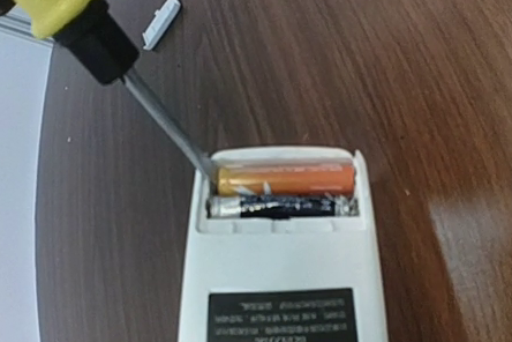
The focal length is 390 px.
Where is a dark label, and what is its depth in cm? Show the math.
Pixel: (287, 322)
Edge pixels: (208, 326), (355, 321)
Size in the image = √((355 - 208)² + (326 - 321)²) = 147 px
Real size ≈ 3.6 cm
Depth = focal length · real size / size in the image = 390 · 3.6 / 147 = 9.6 cm
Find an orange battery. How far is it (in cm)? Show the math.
Pixel: (285, 178)
Edge pixels: (218, 178), (354, 178)
Size in the image = 354 - 218 = 136 px
Real size ≈ 4.2 cm
Depth = focal length · real size / size in the image = 390 · 4.2 / 136 = 12.0 cm
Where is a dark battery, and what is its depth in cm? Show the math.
Pixel: (272, 207)
Edge pixels: (208, 207), (354, 207)
Size in the image = 354 - 208 = 146 px
Real size ≈ 4.3 cm
Depth = focal length · real size / size in the image = 390 · 4.3 / 146 = 11.5 cm
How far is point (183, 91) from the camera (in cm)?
26.0
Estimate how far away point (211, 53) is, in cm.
24.6
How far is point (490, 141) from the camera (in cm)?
12.6
